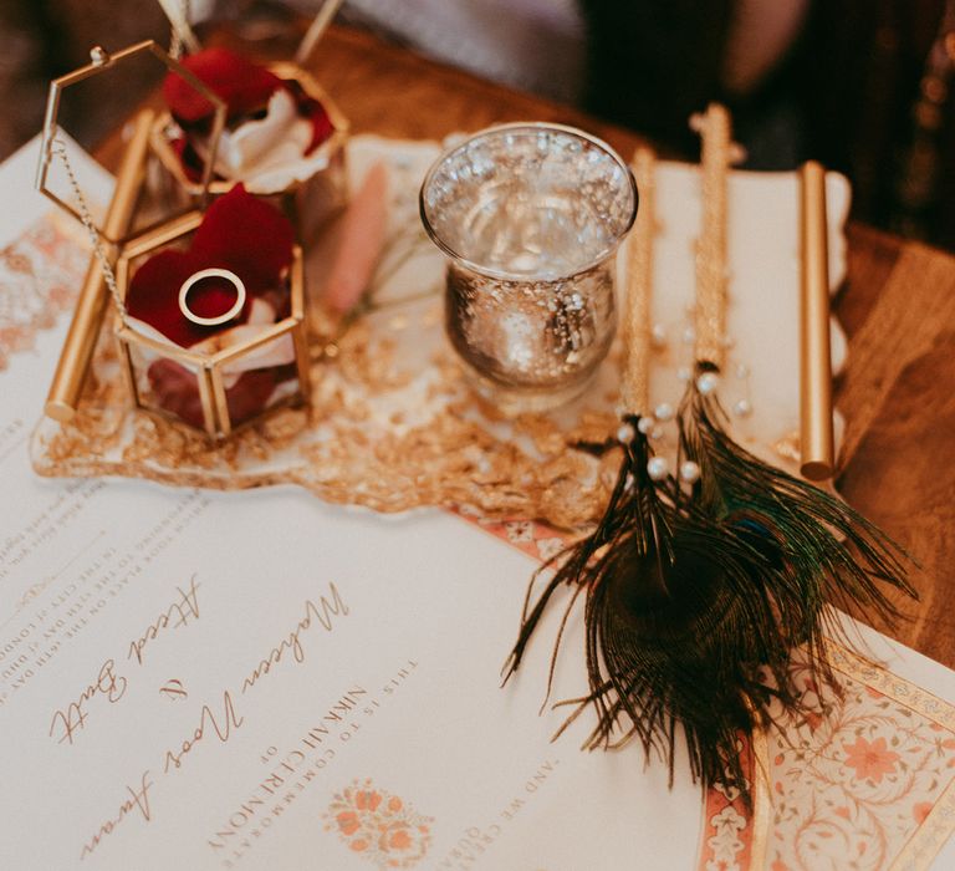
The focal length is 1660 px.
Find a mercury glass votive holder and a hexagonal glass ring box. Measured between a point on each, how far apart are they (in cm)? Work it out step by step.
Mercury glass votive holder: pixel (530, 258), depth: about 50.3 cm
Hexagonal glass ring box: pixel (213, 363), depth: about 46.5 cm
Gap in the image plane: about 9.6 cm
Depth gap = 50.3 - 46.5 = 3.8 cm
Straight-line distance = sqrt(gap in the image plane^2 + depth gap^2) = sqrt(9.6^2 + 3.8^2) = 10.3 cm
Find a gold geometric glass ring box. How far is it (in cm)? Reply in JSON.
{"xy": [183, 280], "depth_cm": 47.8}
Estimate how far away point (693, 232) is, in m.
0.56
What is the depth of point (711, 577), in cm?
45.9
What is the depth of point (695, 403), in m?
0.50
